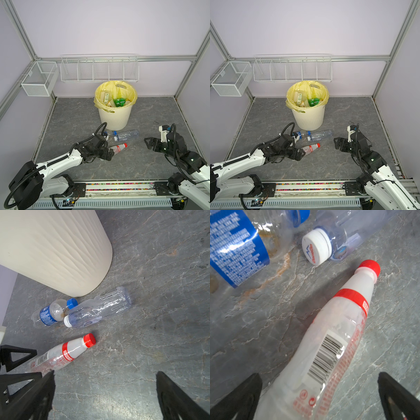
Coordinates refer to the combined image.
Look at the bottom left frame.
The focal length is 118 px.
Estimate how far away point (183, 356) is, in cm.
20.7
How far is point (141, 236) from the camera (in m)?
0.32
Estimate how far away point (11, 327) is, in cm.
55.7
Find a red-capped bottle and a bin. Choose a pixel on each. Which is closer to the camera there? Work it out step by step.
Red-capped bottle: at (60, 355), depth ≈ 28.6 cm
Bin: at (44, 246), depth ≈ 20.5 cm
Compare the depths: 20.5 < 28.6
Answer: bin
